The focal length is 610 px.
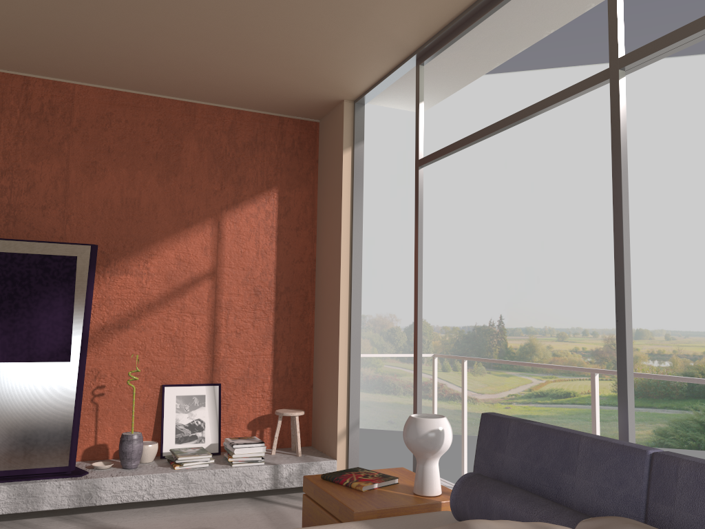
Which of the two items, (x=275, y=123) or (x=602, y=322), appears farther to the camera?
(x=602, y=322)

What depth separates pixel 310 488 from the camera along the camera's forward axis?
9.60 feet

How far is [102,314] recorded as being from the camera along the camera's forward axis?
15.4ft

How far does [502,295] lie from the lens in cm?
2097

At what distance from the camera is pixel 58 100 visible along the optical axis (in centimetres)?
469

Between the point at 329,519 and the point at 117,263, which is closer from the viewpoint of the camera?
the point at 329,519

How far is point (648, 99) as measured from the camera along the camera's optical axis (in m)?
20.3

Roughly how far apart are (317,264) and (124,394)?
1.89 meters

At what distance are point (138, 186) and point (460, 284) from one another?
1747cm

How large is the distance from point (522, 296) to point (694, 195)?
6.27 m

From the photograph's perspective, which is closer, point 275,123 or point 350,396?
point 350,396

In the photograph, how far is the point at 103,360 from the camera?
15.3 ft

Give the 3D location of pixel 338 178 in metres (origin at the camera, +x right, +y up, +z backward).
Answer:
(-0.12, 0.71, -5.04)

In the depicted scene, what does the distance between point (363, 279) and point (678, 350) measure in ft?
34.7

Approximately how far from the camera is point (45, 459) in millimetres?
4025

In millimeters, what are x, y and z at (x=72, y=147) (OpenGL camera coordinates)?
(-2155, 904, -4701)

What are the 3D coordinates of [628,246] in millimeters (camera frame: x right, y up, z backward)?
(1107, 73, -2446)

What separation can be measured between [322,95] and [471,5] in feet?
5.59

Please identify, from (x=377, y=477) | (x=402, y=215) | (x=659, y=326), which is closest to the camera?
(x=377, y=477)

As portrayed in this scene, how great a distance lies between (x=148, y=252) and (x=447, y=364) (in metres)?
17.5

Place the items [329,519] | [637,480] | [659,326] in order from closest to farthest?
[637,480] → [329,519] → [659,326]

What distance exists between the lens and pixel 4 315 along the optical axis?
405cm

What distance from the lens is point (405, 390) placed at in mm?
21559
